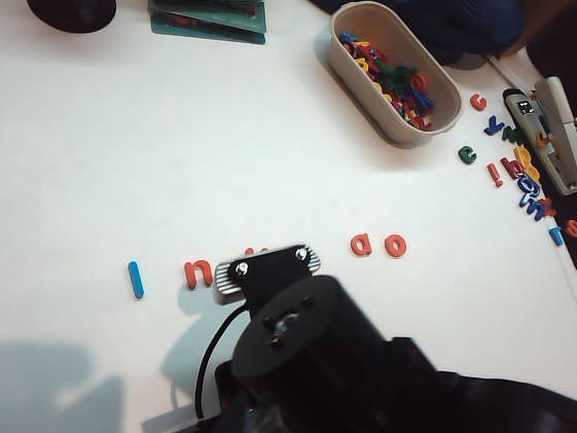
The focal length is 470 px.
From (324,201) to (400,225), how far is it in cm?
9.4

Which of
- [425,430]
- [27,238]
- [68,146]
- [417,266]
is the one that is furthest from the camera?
[417,266]

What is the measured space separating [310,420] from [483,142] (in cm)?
54.4

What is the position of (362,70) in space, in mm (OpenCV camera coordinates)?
(84, -166, 531)

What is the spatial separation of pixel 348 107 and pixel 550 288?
12.97 inches

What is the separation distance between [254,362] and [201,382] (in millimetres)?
203

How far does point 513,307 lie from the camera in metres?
0.53

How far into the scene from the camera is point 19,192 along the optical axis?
40.0 centimetres

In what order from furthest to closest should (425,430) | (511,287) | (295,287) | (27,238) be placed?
(511,287), (27,238), (295,287), (425,430)

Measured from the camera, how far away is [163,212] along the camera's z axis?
0.43m

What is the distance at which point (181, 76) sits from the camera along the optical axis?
0.50m

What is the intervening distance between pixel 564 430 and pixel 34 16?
540 millimetres

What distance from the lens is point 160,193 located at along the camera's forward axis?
0.44m

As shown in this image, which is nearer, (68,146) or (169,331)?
(169,331)

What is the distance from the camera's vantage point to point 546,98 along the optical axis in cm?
62.6

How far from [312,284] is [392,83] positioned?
1.430 ft

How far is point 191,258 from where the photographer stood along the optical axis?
1.397 ft

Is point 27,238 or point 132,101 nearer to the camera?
point 27,238

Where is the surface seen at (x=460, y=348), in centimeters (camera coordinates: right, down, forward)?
(17.9, 13.8, 48.4)

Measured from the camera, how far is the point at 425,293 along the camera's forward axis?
19.56 inches

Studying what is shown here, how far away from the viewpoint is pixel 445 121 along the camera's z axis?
56.6 cm

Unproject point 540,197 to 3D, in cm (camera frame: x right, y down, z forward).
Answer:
(33.4, -2.4, 61.6)

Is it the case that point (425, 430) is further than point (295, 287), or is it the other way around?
point (295, 287)
